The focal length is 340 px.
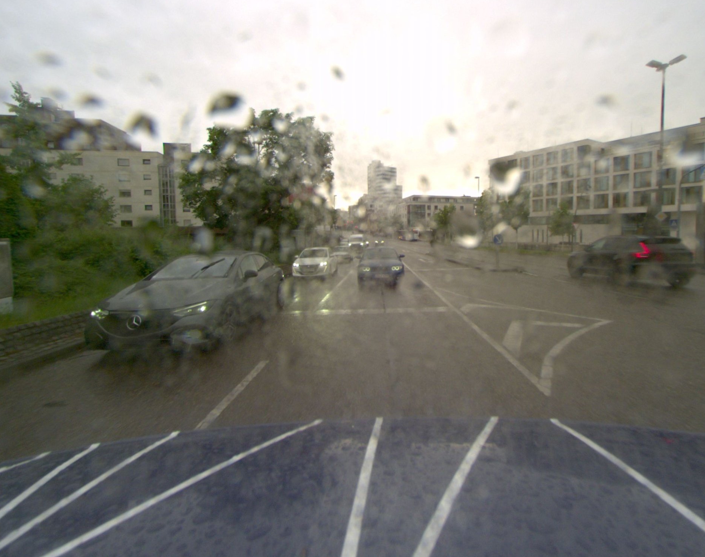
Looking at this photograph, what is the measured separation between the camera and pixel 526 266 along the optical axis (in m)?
19.0

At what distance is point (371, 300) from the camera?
999 centimetres

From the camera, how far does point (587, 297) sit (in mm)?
9174

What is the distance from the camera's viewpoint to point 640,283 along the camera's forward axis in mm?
9302

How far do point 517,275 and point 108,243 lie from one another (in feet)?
52.4

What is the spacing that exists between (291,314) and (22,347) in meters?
4.58

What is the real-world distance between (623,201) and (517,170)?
23548mm

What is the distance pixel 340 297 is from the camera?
10822 mm

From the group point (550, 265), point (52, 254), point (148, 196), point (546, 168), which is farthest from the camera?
point (546, 168)

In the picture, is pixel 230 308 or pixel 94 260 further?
pixel 94 260

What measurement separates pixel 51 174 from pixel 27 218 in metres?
14.9

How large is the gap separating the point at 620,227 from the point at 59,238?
7746cm

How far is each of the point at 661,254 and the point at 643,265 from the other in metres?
0.53

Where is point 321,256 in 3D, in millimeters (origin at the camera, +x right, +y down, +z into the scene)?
(-1512, -1127, 17423)

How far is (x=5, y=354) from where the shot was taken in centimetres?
543

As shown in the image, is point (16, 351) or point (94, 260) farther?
point (94, 260)

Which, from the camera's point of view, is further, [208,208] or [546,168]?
[546,168]

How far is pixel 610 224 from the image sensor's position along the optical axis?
60.5 metres

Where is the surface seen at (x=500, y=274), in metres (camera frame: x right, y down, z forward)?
(6.93, -0.21, 15.27)

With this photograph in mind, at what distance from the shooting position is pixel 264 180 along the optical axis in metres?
18.4

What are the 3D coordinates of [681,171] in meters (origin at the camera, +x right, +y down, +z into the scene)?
(52.48, -16.84, 48.63)

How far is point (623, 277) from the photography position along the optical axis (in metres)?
9.96

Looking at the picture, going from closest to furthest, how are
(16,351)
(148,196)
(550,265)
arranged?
(16,351)
(550,265)
(148,196)
